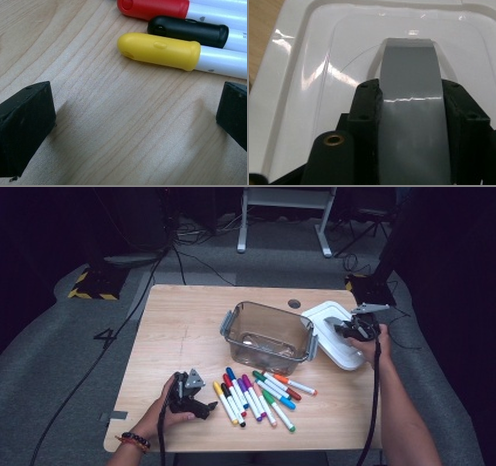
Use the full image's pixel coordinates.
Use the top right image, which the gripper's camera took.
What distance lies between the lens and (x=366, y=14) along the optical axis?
22.2 cm

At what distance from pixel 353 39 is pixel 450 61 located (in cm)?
8.4

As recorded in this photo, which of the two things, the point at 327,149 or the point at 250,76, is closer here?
the point at 327,149

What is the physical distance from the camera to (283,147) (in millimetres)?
164

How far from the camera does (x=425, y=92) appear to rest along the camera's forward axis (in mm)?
90

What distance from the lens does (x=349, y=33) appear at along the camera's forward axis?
212 millimetres

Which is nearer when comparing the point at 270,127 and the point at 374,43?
the point at 270,127

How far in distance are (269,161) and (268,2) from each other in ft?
0.580

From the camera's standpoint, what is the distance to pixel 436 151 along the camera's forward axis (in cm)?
8.1

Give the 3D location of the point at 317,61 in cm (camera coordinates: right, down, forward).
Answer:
(-4.3, -2.5, 19.7)

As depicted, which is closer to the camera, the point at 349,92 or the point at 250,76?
the point at 349,92

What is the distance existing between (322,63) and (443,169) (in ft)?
0.463

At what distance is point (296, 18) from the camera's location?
0.206m

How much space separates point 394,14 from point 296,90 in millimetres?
111

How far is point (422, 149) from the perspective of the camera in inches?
3.22

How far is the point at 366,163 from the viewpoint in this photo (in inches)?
3.06

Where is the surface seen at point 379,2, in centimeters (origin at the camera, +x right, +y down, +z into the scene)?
(0.7, -8.3, 22.3)
